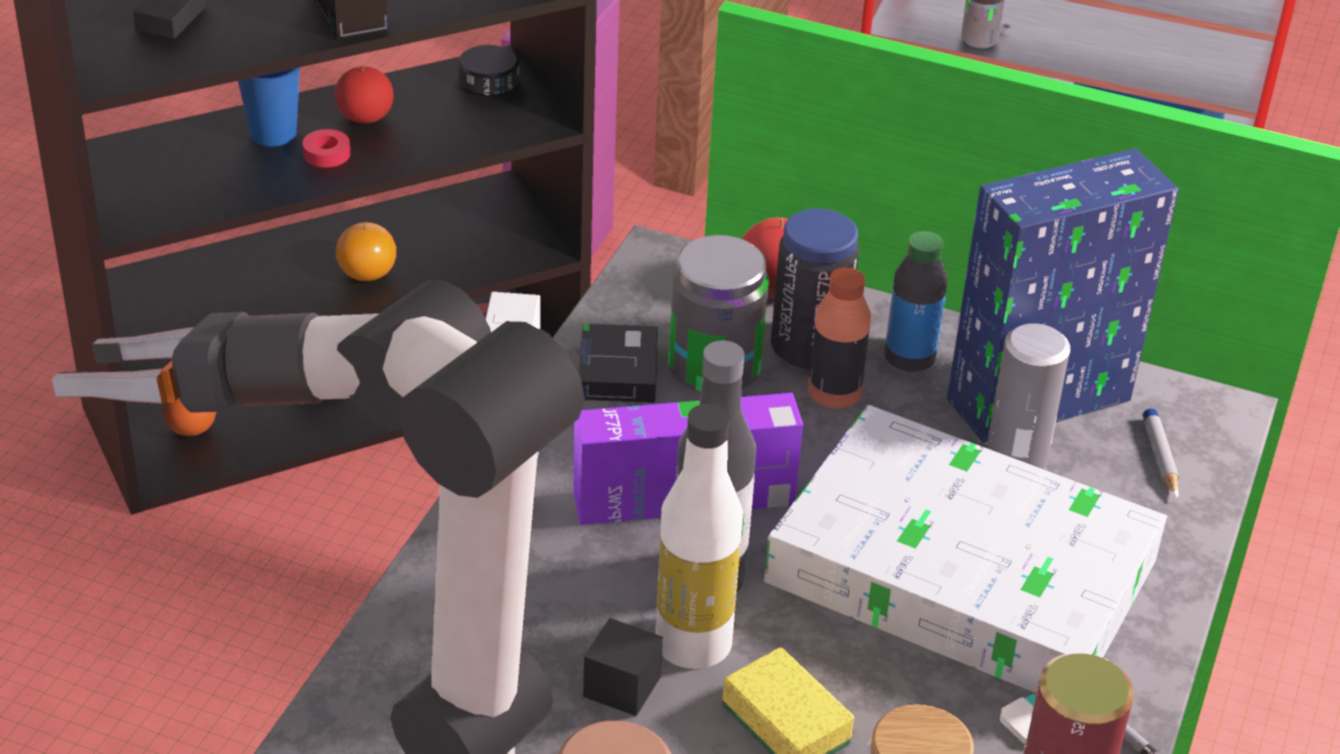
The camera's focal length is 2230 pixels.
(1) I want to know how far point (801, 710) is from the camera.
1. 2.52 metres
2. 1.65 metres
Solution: 2.
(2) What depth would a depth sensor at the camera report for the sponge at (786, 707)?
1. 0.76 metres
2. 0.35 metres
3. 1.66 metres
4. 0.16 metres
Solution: 3.
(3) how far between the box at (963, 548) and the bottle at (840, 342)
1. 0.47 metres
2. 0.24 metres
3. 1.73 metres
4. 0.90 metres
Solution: 2.
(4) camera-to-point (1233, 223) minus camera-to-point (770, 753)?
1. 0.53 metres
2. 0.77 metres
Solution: 1.
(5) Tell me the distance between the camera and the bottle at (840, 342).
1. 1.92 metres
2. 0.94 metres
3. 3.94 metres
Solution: 1.
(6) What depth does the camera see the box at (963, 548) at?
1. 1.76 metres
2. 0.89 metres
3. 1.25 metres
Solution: 1.
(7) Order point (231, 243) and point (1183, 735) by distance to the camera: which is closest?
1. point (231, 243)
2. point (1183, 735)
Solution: 2.
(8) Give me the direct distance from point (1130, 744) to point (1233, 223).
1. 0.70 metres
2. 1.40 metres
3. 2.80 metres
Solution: 1.
